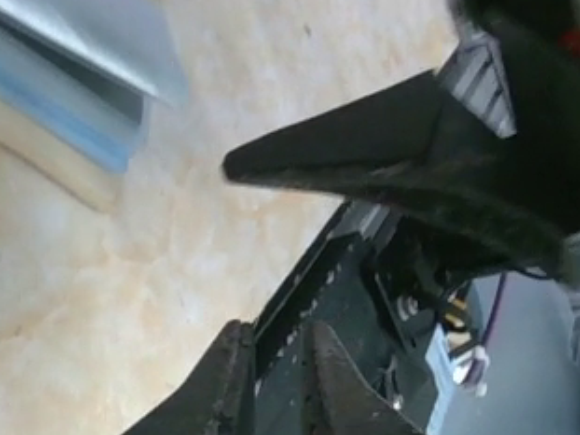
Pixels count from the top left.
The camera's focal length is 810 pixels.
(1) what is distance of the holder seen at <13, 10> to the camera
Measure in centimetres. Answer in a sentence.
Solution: From the viewpoint of this photo, the holder seen at <13, 10> is 22.1 centimetres away.
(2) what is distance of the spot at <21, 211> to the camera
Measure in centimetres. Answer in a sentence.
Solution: From the viewpoint of this photo, the spot at <21, 211> is 23.7 centimetres away.
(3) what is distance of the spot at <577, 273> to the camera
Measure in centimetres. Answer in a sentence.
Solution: From the viewpoint of this photo, the spot at <577, 273> is 19.8 centimetres away.
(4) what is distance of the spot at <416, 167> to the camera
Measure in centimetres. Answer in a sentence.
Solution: From the viewpoint of this photo, the spot at <416, 167> is 22.9 centimetres away.
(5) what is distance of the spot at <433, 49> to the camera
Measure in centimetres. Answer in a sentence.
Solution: From the viewpoint of this photo, the spot at <433, 49> is 62.6 centimetres away.
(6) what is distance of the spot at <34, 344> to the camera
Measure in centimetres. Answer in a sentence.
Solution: From the viewpoint of this photo, the spot at <34, 344> is 23.0 centimetres away.
